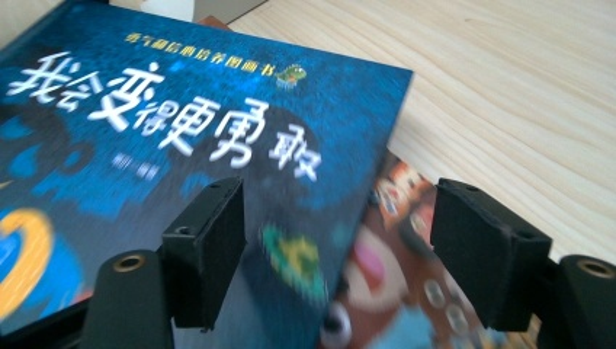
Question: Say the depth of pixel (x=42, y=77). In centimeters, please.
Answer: approximately 16.5 cm

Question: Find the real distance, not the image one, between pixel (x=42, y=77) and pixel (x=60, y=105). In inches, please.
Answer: approximately 1.1 in

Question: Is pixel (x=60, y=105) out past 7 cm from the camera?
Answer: yes

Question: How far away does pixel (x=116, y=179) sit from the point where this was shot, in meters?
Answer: approximately 0.131 m

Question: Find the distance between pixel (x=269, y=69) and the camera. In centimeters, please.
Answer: approximately 16.2 cm

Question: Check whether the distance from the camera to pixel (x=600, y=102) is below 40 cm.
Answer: yes

